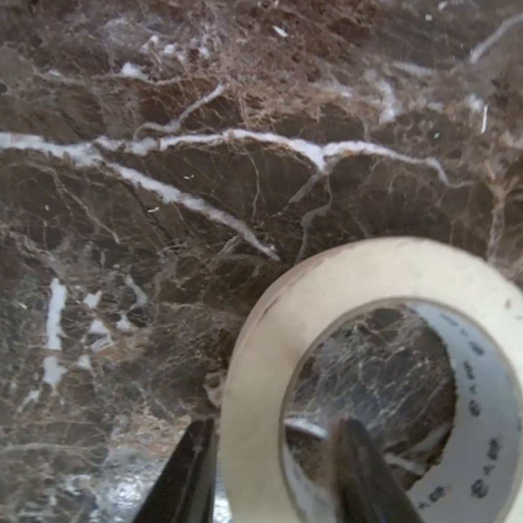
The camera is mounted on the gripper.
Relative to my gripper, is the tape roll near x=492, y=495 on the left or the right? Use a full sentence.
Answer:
In the photo, the tape roll near x=492, y=495 is found to the right of the gripper.
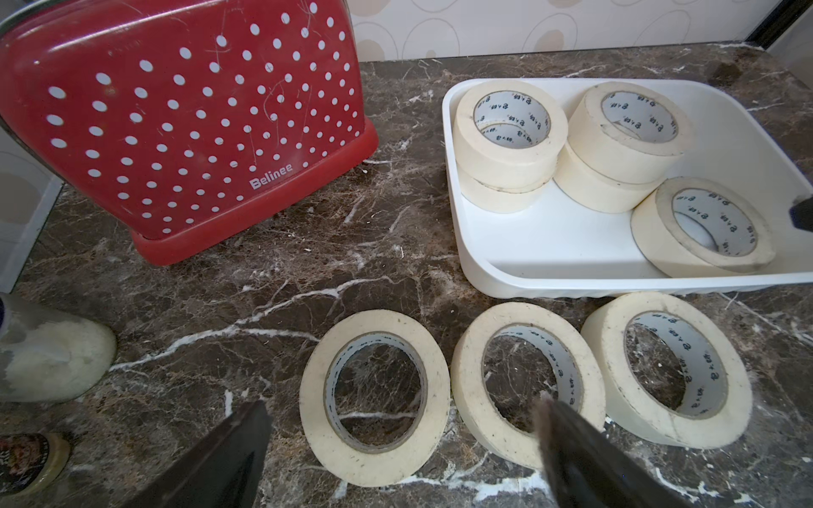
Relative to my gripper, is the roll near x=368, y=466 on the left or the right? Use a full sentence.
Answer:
In the photo, the roll near x=368, y=466 is found to the left of the gripper.
